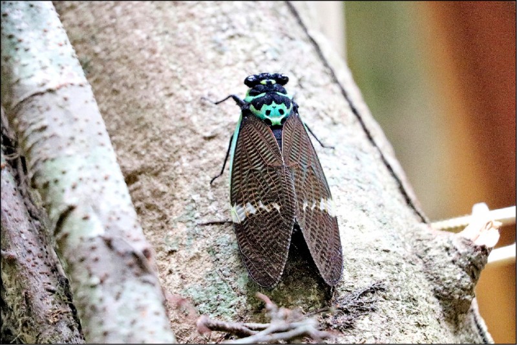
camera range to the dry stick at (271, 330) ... 21.6 centimeters.
